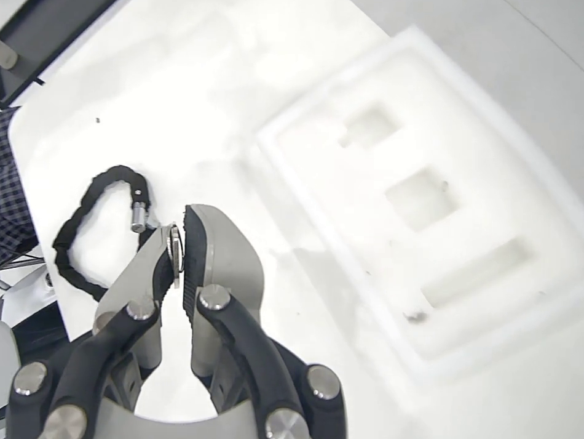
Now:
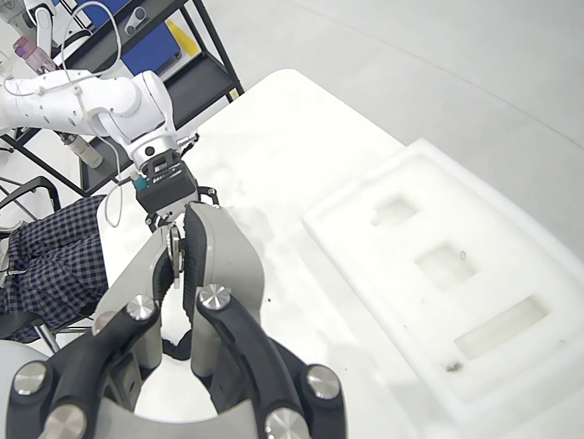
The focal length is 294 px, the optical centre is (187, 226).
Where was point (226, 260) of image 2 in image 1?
moved
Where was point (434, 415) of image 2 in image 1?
[388, 360]
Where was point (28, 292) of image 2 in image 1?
out of view
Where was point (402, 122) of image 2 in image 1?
[375, 1]
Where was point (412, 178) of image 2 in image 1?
[396, 83]
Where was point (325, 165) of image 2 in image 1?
[287, 62]
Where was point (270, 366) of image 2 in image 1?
on the gripper
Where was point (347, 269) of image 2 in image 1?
[306, 205]
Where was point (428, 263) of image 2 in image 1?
[402, 195]
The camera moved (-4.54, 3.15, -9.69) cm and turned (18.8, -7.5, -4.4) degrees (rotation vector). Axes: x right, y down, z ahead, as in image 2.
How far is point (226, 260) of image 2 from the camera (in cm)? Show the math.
Same point in image 1: it moved, so can't triangulate
Estimated depth ~ 9.9 cm
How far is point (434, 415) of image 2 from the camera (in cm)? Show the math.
Same point in image 1: (388, 360)
Lens distortion: too large to triangulate
Estimated depth ~ 30.0 cm
